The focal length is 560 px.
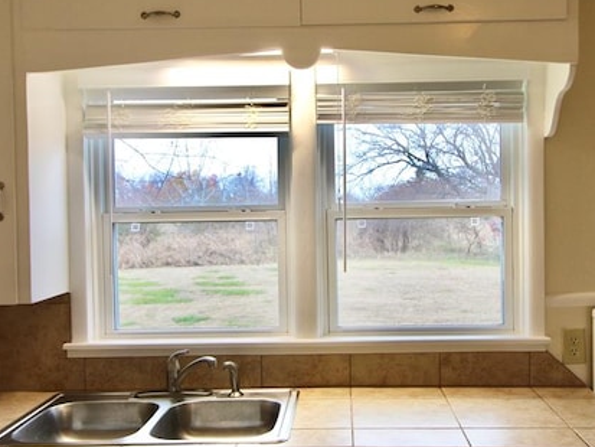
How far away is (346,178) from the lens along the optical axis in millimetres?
1930

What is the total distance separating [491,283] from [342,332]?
22.5 inches

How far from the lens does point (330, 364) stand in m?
1.92

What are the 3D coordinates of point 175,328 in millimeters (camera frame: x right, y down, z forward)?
(-447, 385, 2063)

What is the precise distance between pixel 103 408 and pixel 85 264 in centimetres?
50

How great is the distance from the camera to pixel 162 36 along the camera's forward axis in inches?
66.4

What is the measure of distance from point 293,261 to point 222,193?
0.36 metres

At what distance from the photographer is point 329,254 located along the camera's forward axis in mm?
2002

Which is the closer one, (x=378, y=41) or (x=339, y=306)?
(x=378, y=41)

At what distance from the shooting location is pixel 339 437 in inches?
57.6

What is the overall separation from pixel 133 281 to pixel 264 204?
560mm

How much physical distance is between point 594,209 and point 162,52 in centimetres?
149

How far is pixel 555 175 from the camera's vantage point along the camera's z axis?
1.86 m

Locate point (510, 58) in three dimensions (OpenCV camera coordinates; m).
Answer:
(0.63, -0.48, 1.61)

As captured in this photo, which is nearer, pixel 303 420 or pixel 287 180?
pixel 303 420

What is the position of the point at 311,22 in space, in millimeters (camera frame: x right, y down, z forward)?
(44, -591, 1660)

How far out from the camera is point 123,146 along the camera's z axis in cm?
208

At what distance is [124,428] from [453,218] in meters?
1.34

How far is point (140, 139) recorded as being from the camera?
2067 mm

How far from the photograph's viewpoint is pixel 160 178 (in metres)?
2.07

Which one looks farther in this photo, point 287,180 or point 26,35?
point 287,180
